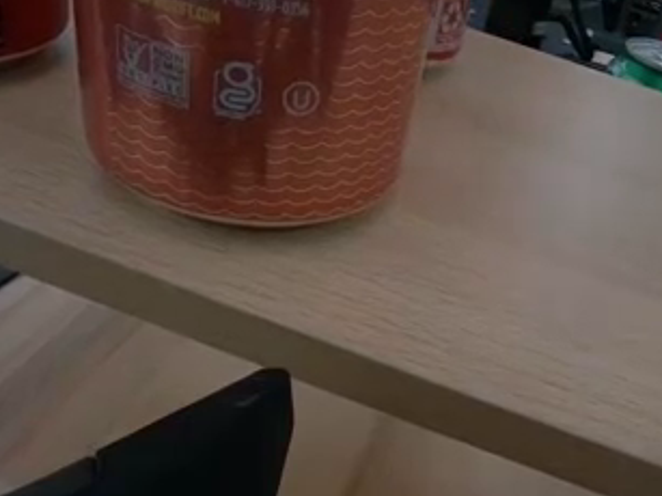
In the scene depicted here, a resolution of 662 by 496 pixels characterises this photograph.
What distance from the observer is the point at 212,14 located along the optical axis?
0.12m

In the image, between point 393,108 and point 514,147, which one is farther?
point 514,147

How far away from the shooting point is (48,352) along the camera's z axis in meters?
0.32

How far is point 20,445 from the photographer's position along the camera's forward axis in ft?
0.92

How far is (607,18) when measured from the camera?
3.32m

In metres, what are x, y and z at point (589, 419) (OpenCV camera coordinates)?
(0.047, 0.031, 0.119)

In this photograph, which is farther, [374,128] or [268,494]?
[374,128]

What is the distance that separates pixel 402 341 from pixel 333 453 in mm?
172

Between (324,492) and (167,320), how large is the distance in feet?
0.52

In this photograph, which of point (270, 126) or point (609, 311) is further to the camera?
point (609, 311)

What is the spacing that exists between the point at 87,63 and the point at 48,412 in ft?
0.63

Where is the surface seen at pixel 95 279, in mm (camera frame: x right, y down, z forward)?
(-43, 6, 142)

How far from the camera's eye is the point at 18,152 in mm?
162

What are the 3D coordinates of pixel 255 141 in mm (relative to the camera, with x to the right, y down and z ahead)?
(-12, -19, 130)

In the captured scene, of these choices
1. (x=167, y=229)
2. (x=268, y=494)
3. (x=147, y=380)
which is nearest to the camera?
(x=268, y=494)

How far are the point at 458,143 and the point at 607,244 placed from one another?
5.5 cm

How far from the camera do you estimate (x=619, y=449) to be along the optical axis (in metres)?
0.11

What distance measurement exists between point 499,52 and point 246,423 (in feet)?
0.72

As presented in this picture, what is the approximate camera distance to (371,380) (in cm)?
12.7

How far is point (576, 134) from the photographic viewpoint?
0.734ft

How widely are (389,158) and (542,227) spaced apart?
51mm

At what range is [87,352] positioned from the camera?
0.32 meters

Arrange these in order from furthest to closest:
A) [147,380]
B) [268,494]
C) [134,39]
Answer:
[147,380] → [134,39] → [268,494]
